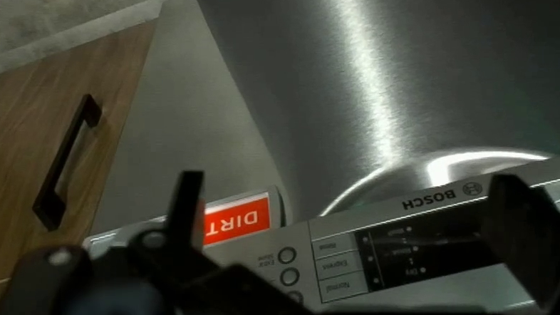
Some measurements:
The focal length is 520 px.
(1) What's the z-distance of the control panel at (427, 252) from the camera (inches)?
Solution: 13.1
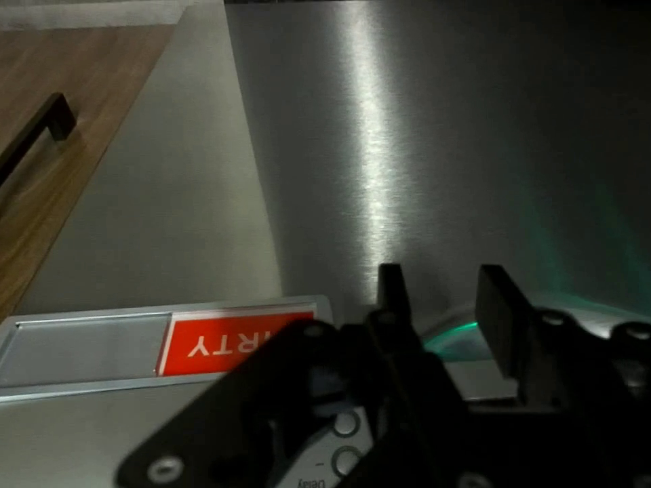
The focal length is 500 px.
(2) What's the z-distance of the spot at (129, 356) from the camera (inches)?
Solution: 10.2
